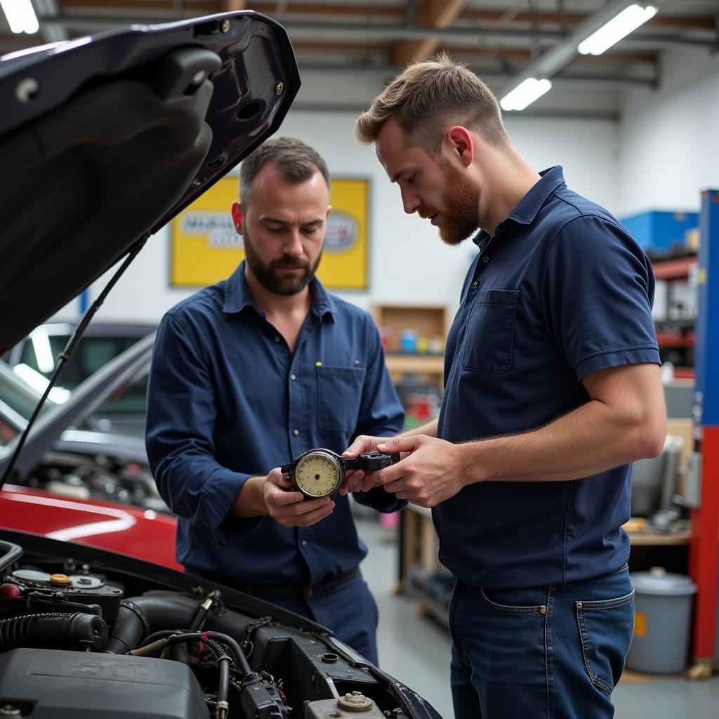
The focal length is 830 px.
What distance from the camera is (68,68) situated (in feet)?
3.13

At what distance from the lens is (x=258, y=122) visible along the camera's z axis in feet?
5.03

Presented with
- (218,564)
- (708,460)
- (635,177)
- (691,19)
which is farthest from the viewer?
(635,177)

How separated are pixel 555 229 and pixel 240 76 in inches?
22.9

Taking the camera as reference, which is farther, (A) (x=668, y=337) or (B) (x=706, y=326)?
(A) (x=668, y=337)

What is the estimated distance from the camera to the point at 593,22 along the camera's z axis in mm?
6105

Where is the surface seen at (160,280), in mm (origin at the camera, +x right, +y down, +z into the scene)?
(-2396, -951, 10039)

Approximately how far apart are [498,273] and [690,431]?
3.74 metres

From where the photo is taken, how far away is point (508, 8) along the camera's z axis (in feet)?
28.8

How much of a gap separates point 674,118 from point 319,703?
9.31m

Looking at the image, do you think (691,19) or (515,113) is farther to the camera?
(515,113)

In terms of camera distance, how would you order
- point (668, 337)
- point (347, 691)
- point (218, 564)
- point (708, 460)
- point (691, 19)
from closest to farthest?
1. point (347, 691)
2. point (218, 564)
3. point (708, 460)
4. point (668, 337)
5. point (691, 19)

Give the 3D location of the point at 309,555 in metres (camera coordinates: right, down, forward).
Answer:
(-0.11, 0.44, 1.85)

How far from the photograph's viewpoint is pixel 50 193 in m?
1.22

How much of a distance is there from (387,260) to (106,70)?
9.36m

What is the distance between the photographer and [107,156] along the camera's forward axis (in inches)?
47.3

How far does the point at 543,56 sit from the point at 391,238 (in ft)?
11.8

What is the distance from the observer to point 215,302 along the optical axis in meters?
1.97

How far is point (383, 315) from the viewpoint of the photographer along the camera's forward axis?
1011 centimetres

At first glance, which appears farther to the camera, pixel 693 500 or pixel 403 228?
pixel 403 228

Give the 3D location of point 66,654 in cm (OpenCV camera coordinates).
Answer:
(-42, 42, 119)

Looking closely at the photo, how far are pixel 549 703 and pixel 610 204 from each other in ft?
33.0

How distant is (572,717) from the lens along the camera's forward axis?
1369 millimetres
